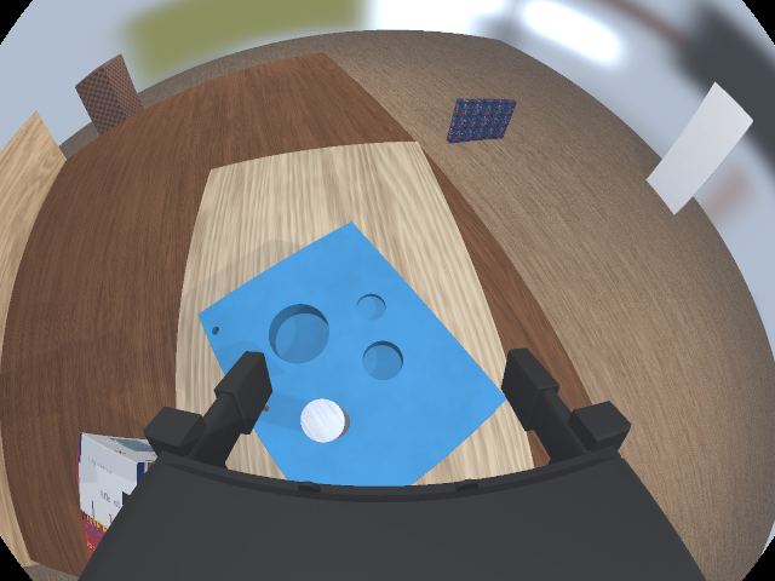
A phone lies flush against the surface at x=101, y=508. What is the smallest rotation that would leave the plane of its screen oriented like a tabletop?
0°
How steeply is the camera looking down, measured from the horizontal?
63°
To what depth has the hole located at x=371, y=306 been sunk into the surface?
0.5 centimeters
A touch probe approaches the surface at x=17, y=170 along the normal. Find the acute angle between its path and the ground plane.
0°
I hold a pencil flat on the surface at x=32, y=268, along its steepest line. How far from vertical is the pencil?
90°
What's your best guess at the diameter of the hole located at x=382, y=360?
3.0 centimeters
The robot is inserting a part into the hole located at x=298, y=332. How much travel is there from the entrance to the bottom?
1.9 centimeters
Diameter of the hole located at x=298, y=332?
4.8 centimeters
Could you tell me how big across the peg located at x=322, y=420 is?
2.3 centimeters
